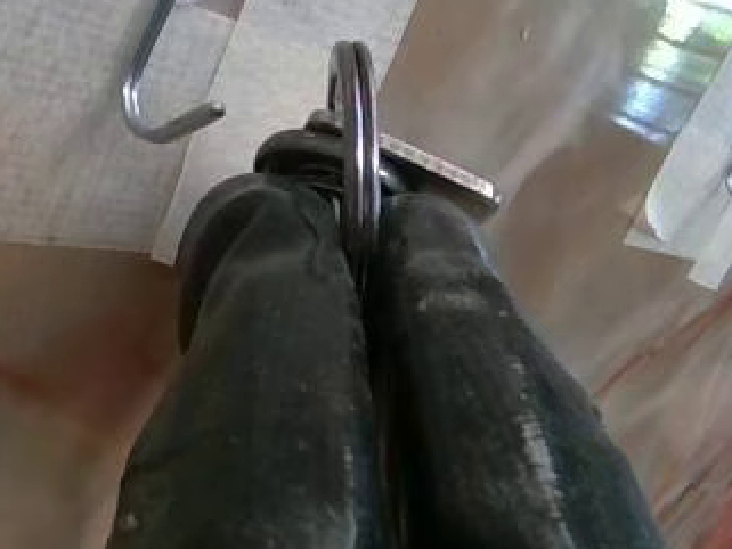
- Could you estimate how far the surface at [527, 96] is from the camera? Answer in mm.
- In this image, the depth of the surface at [527, 96] is roughly 168 mm.
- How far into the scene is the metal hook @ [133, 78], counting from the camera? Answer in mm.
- The camera is separated from the metal hook @ [133, 78] by 104 mm.
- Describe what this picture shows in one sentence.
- Two dark, worn gripper fingers pinch a metal ring with a dark tag-like piece beside it, above a shiny brown marbled surface with pale taped-down patches and a bent metal hook.
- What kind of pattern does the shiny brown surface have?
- marbled, with reddish streaks
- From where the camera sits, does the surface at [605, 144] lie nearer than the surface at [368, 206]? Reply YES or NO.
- NO.
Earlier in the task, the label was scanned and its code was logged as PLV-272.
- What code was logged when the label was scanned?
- PLV-272
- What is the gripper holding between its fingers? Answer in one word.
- ring
